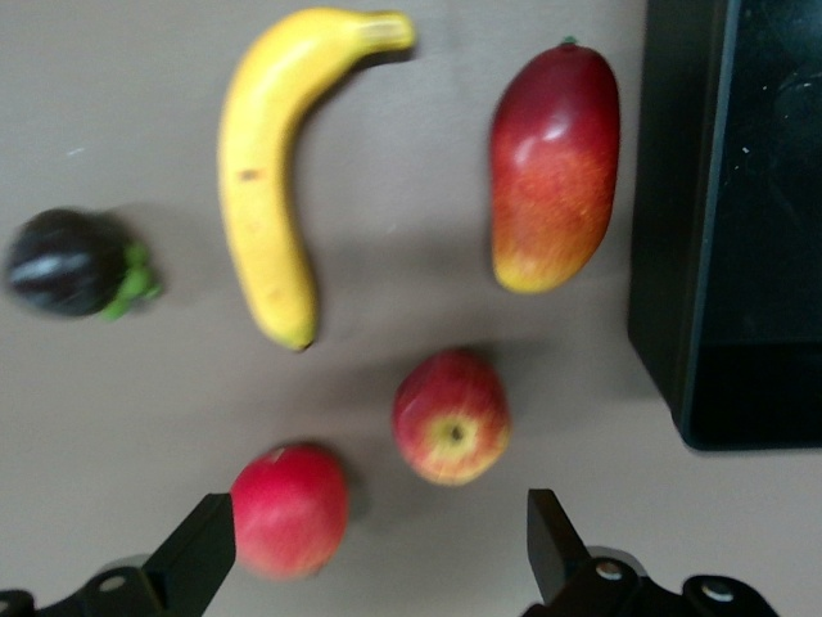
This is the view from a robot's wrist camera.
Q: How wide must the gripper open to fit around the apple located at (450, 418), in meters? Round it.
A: around 0.07 meters
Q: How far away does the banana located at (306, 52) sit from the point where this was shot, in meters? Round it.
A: around 0.24 meters
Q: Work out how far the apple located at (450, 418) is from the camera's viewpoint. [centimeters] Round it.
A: around 27 centimeters
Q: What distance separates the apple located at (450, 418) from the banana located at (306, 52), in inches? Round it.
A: around 8 inches
